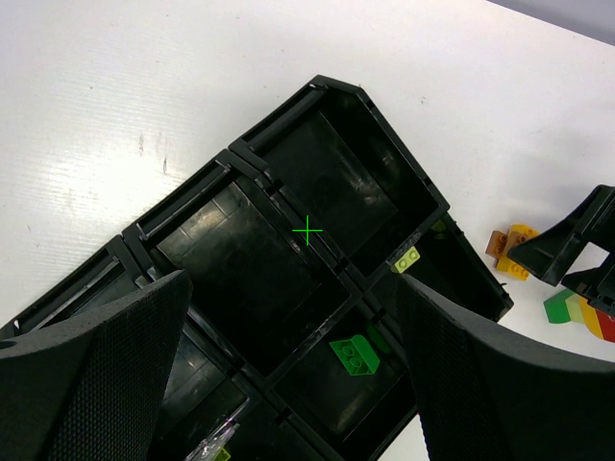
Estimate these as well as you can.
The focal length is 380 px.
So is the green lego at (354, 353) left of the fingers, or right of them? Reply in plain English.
Pretty sure it's right.

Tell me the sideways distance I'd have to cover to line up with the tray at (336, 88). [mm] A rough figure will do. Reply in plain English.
It comes to 31 mm to the right.

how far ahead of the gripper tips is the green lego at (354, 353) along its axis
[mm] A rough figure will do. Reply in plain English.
72 mm along the approach axis.

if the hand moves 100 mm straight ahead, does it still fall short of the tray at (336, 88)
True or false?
true

